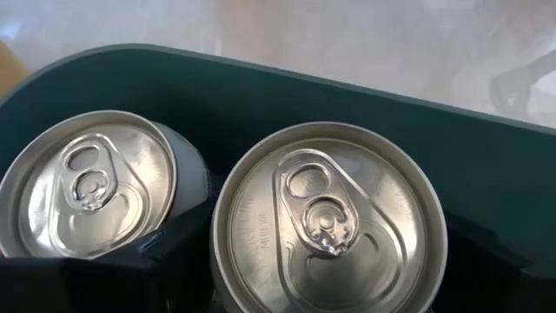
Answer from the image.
- How far is the silver-topped soda can @ [328, 243] from the end of the gripper fingers (metres)? Digits only.
= 0.038
